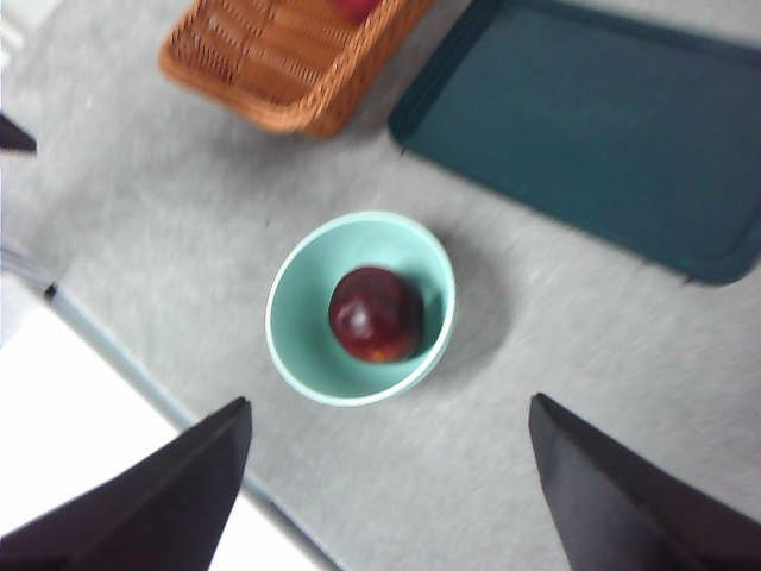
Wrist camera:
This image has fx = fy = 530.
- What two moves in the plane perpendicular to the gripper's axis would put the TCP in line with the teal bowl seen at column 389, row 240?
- left: 0.1 cm, down: 2.4 cm
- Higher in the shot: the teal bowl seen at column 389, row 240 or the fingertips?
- the teal bowl seen at column 389, row 240
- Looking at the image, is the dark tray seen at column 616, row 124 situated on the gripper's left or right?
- right
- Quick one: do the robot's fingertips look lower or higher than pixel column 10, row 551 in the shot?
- higher
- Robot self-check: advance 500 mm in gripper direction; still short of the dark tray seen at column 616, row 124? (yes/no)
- no
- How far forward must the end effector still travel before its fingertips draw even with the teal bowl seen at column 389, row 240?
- approximately 21.8 cm
